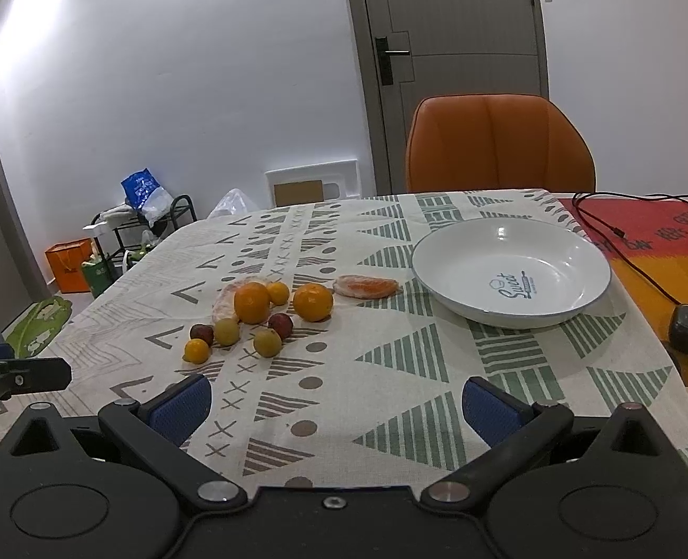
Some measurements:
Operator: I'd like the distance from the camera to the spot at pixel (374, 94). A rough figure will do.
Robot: Roughly 167 cm.
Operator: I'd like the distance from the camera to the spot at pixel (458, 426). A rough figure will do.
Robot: Roughly 25 cm.
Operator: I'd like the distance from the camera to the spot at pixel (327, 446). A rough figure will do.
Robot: Roughly 25 cm.
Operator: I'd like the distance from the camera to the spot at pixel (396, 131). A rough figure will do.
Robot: Roughly 175 cm.
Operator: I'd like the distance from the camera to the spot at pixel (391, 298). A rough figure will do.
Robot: Roughly 40 cm.
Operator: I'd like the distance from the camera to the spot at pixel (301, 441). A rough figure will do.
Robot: Roughly 25 cm.
